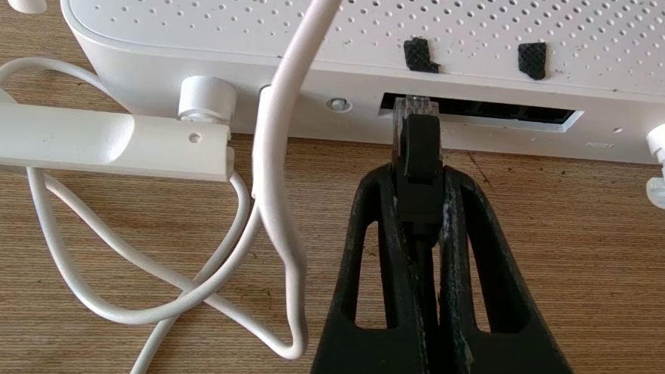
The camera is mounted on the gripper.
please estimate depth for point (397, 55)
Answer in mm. Roughly 131 millimetres
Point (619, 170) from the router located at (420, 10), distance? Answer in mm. Roughly 90 millimetres
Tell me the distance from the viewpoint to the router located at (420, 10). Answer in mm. Roughly 138 millimetres
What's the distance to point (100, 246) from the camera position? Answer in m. Roughly 0.142 metres
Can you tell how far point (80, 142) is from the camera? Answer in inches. Roughly 5.0 inches
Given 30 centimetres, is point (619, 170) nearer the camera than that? Yes
